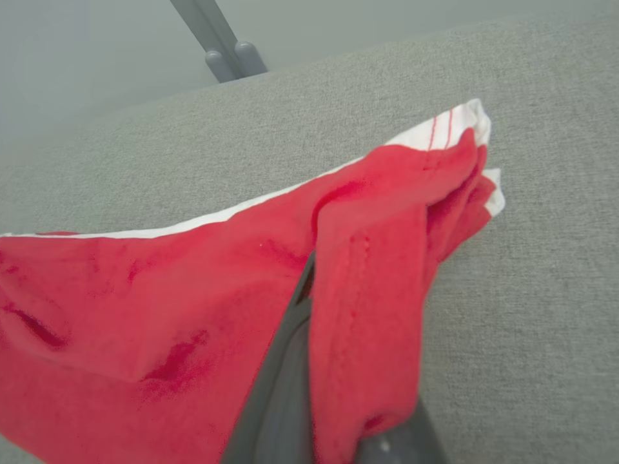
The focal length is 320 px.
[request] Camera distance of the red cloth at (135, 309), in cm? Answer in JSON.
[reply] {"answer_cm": 17.2}
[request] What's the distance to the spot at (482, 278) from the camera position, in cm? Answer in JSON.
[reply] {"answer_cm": 15.6}
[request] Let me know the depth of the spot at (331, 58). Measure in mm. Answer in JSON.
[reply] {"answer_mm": 291}
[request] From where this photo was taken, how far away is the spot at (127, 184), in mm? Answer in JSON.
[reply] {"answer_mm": 286}
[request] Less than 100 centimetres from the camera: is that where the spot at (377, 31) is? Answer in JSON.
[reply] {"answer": true}
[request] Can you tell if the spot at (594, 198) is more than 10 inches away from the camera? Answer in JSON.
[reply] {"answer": false}
